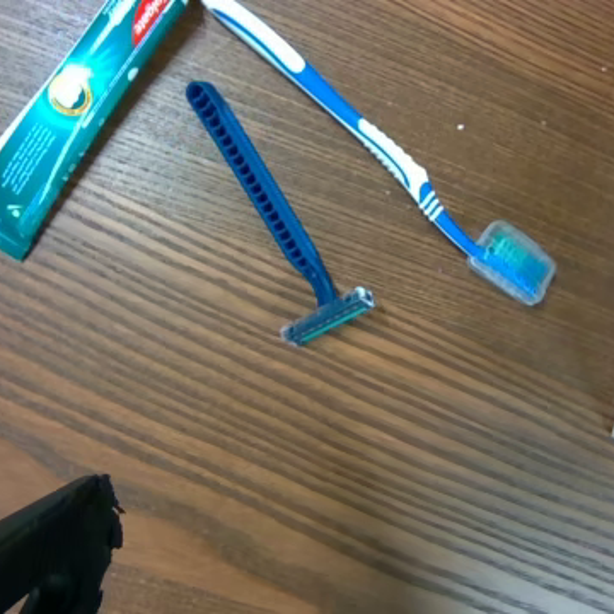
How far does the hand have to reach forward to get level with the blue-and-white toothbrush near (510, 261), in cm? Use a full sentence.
The along-axis distance from the fingertips to the blue-and-white toothbrush near (510, 261) works out to 15.0 centimeters.

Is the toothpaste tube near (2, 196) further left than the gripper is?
yes

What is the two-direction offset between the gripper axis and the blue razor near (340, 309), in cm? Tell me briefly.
Go 1.8 centimeters left and 2.7 centimeters down.

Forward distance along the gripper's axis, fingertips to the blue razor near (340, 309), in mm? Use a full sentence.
Measured along the approach axis, the fingertips are short of the blue razor near (340, 309) by 130 millimeters.

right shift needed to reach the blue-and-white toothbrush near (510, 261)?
yes

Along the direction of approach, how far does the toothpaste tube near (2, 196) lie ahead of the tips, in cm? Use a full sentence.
Depth-wise, along the approach, the toothpaste tube near (2, 196) lies in front of the fingers by 14.0 centimeters.

